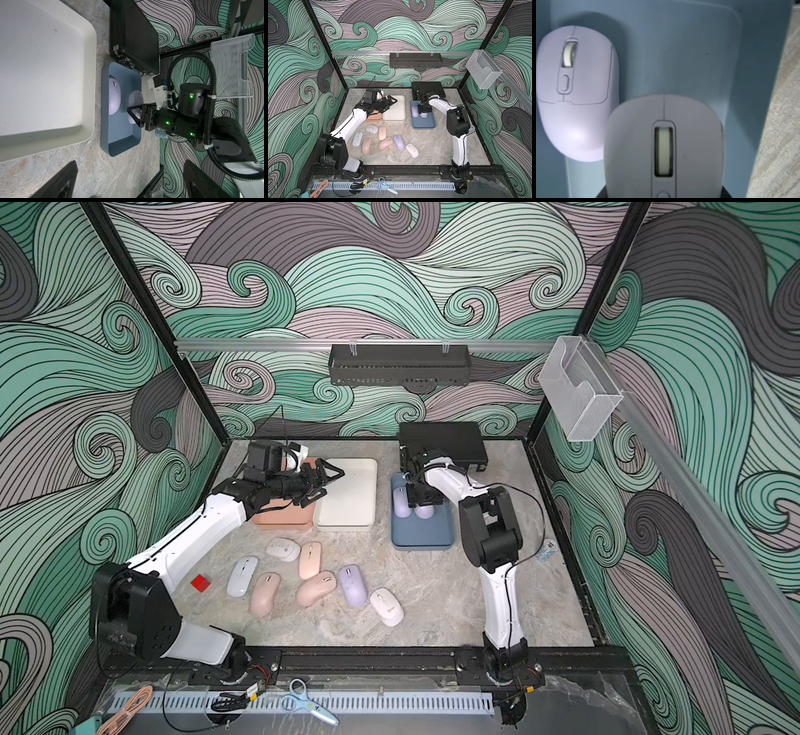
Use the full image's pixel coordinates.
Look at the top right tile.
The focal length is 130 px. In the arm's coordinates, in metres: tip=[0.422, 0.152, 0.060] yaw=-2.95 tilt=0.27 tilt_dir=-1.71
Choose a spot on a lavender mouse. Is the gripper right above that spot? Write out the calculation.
Lavender mouse: at (632, 150)
Where the gripper would land: (657, 142)
Gap right in the image ~ -0.016 m
Gap up in the image ~ 0.038 m (as if seen from straight overhead; perspective puts the point's pixel below the landing spot)
Image right, in the arm's axes = (cos(yaw), sin(yaw)) = (cos(-2.95), sin(-2.95)) = (-0.982, -0.190)
Image up, in the arm's axes = (-sin(yaw), cos(yaw)) = (0.190, -0.982)
Move = gap right * image right + gap up * image up = -0.016 * (-0.982, -0.190) + 0.038 * (0.190, -0.982) = (0.023, -0.034) m
Target = tip + move = (0.422, 0.152) + (0.023, -0.034) = (0.445, 0.118) m
Length of the move = sqrt(0.023**2 + (-0.034)**2) = 0.041 m
Lined up (within 0.02 m)? 0.041 >= 0.02, so no
